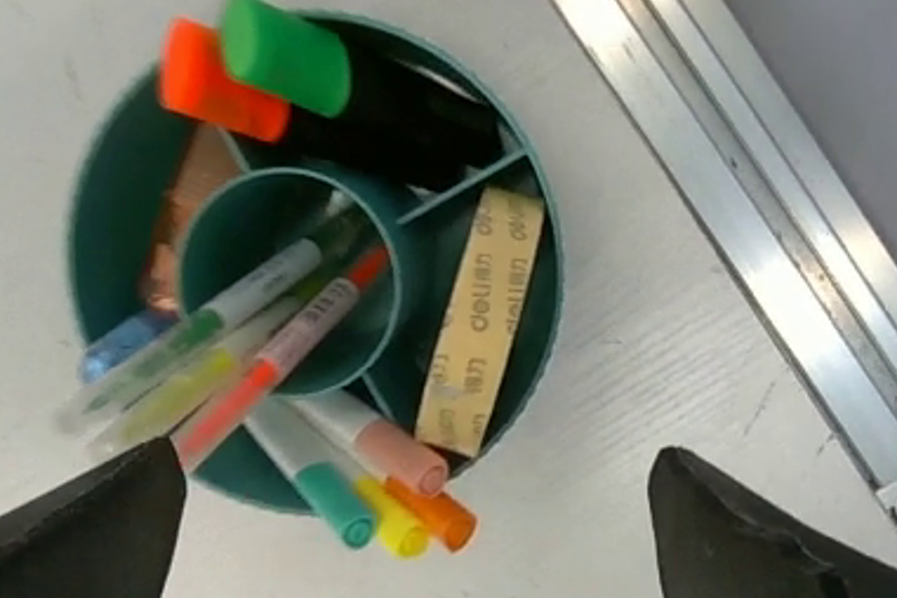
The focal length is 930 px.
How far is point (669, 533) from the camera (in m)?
0.143
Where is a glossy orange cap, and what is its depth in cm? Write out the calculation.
Position in the image: (217, 81)
Opposite edges: (162, 59), (280, 99)
Size in pixels = sqrt((280 - 162)^2 + (99 - 59)^2) = 125 px
Actual size: about 3.3 cm
Distance from the camera = focal length * actual size / size in pixels = 930 * 3.3 / 125 = 24.6 cm
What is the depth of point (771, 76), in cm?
35.5
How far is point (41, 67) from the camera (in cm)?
36.1
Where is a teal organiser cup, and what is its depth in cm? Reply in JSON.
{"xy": [104, 187], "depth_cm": 28.5}
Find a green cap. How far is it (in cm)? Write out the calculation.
Position in the image: (288, 50)
Opposite edges: (220, 26), (351, 86)
Size in pixels = sqrt((351 - 220)^2 + (86 - 26)^2) = 144 px
Actual size: about 3.9 cm
Distance from the camera = focal length * actual size / size in pixels = 930 * 3.9 / 144 = 25.2 cm
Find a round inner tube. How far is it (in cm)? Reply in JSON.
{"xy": [222, 222], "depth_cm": 26.0}
